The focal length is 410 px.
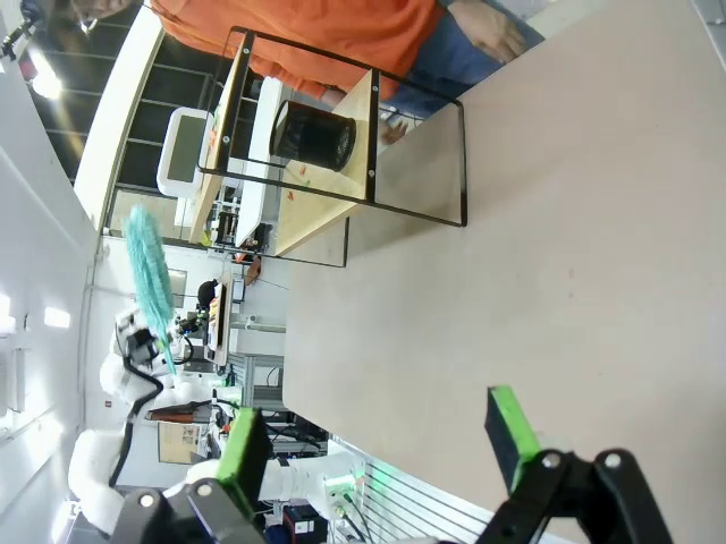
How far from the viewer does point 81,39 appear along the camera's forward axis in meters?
3.926

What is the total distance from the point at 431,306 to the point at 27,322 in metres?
3.720

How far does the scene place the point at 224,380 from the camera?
2752 millimetres

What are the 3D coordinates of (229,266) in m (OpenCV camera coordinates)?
(-1.748, -0.172, 5.142)

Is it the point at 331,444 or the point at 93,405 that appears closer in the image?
the point at 331,444

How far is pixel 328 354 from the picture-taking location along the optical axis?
36.72 inches

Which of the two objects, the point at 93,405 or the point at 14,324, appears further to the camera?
the point at 93,405

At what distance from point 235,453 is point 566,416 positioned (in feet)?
1.196

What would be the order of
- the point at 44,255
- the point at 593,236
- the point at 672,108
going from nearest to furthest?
the point at 672,108 < the point at 593,236 < the point at 44,255

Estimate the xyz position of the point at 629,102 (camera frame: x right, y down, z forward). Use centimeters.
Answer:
(27.5, -18.4, 33.2)

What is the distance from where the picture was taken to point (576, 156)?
397 millimetres

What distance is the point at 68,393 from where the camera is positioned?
3.878m

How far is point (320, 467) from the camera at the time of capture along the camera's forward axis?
1.000 metres

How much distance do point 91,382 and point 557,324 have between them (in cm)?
590.7

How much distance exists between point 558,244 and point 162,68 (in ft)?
19.905

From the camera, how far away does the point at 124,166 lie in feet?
15.611

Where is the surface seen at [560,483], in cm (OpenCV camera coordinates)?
(5.3, 5.5, 9.2)

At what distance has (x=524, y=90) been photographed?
1.550ft

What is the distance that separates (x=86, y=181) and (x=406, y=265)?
5274 mm

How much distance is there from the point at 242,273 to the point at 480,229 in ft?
15.430

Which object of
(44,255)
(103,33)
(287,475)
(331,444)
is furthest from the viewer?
(103,33)

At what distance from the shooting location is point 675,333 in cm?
28.2

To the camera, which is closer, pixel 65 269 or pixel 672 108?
pixel 672 108
